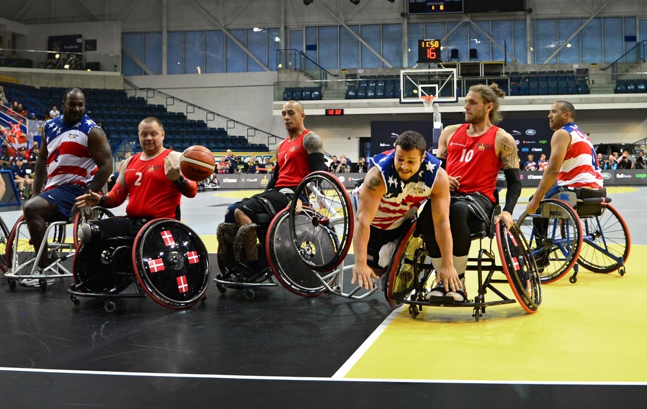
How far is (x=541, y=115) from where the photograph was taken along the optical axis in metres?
27.9

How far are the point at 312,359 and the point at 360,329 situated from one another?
28.2 inches

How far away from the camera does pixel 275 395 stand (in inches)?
112

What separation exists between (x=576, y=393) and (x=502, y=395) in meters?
0.32

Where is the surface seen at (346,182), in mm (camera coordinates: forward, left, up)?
(22516, -787, 765)

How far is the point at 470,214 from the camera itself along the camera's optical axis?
14.0ft

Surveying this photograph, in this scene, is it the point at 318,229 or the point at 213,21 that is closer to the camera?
the point at 318,229

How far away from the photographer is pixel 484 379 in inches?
119

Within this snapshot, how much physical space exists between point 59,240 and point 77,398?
3.51 meters

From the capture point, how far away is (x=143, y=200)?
16.4 feet

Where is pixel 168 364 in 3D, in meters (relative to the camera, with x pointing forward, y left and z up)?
(3.34, 0.79, -0.81)

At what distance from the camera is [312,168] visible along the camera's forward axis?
206 inches

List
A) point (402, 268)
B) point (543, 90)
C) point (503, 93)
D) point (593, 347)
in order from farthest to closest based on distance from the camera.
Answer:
point (543, 90)
point (503, 93)
point (402, 268)
point (593, 347)

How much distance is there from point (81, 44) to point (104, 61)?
2818 millimetres

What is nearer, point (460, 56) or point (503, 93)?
point (503, 93)

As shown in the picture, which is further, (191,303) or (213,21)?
(213,21)

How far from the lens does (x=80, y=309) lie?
479cm

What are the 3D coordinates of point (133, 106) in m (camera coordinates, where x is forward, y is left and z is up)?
(29.16, 8.42, 4.35)

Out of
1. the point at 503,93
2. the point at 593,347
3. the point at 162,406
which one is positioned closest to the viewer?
the point at 162,406

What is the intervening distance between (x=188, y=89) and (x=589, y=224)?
23.4m

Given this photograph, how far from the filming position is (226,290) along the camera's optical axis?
540 centimetres

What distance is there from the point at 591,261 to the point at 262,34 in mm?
25345

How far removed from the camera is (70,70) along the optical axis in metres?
28.6
